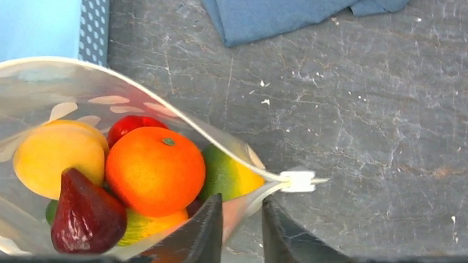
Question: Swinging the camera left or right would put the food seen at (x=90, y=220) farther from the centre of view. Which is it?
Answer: right

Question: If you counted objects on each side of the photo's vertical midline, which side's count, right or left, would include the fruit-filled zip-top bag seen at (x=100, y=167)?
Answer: left

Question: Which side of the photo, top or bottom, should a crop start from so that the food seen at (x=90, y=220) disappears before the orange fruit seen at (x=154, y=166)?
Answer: bottom

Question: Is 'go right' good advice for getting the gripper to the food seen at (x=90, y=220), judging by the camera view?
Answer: no

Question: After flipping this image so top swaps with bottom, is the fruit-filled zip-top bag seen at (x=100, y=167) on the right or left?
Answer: left

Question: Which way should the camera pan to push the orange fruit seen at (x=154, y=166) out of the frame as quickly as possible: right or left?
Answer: right

